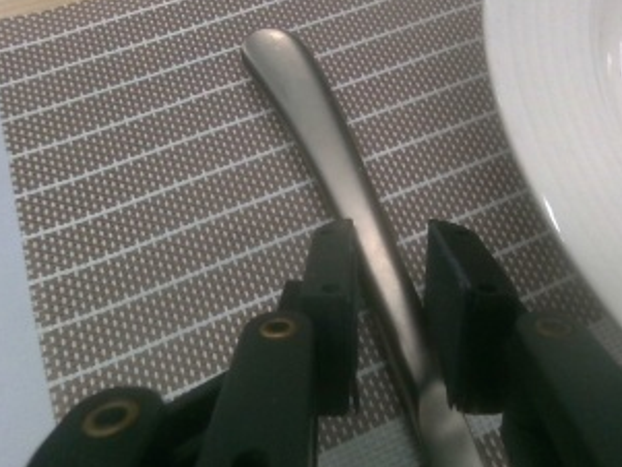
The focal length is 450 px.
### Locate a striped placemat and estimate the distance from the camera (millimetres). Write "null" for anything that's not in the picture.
(145, 189), 123 millimetres

